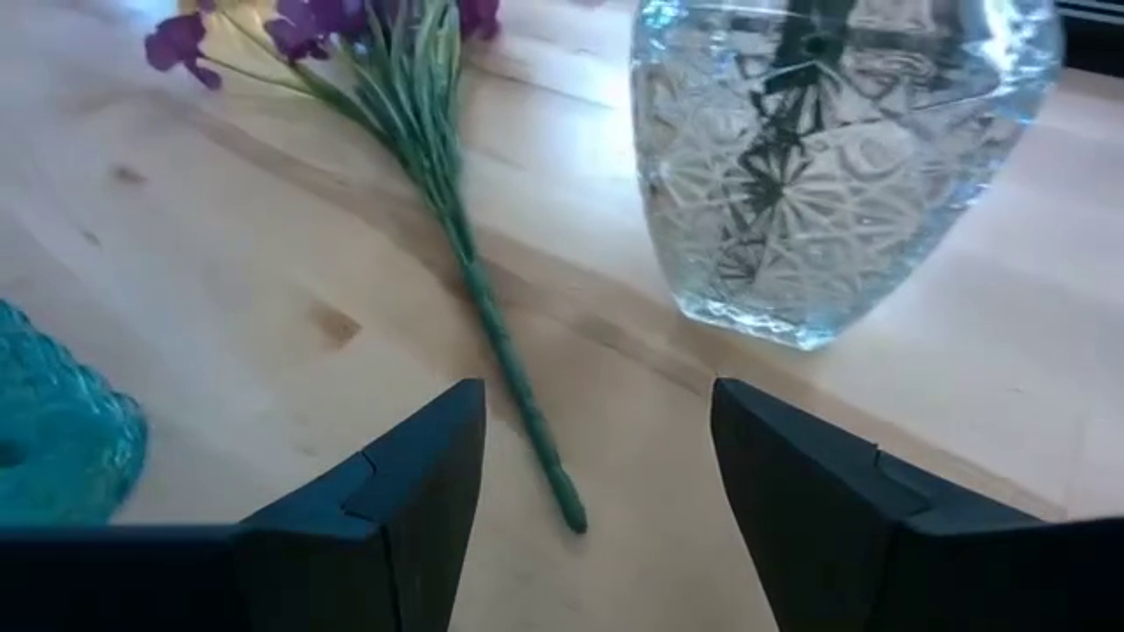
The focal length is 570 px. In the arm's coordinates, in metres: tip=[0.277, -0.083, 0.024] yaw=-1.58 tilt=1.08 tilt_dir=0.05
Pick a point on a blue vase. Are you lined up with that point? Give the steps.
Blue vase: pixel (57, 443)
Spot straight below the gripper: (618, 490)
Offset right in the picture ≈ -0.138 m
Offset up in the picture ≈ 0.010 m
Picture right, in the arm's axes = (cos(yaw), sin(yaw)) = (cos(-1.58), sin(-1.58)) = (-0.009, -1.000)
Picture up, in the arm's axes = (-sin(yaw), cos(yaw)) = (1.000, -0.009)
Move = offset right × picture right + offset up × picture up = -0.138 × (-0.009, -1.000) + 0.010 × (1.000, -0.009) = (0.011, 0.138) m
Target = tip + move = (0.277, -0.083) + (0.011, 0.138) = (0.288, 0.055) m
Length of the move = √(0.011² + 0.138²) = 0.138 m
Lined up (within 0.02 m)? 0.138 ≥ 0.02, so no
